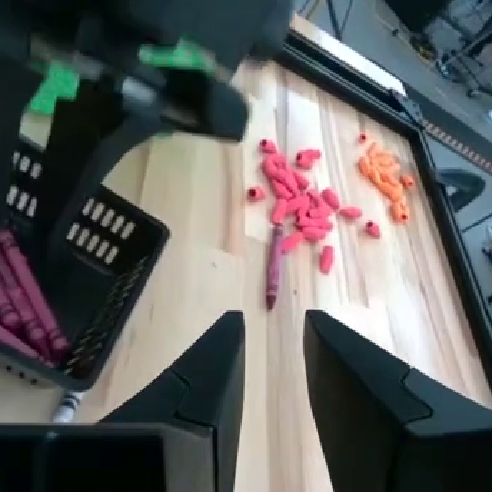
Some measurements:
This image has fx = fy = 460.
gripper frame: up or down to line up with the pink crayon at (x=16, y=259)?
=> Down.
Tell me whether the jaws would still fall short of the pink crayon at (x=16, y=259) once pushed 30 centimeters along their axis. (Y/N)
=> N.
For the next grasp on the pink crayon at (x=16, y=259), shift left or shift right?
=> Left.
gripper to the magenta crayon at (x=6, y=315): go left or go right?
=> Left.
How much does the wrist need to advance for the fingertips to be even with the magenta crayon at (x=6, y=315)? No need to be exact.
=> About 5 inches.
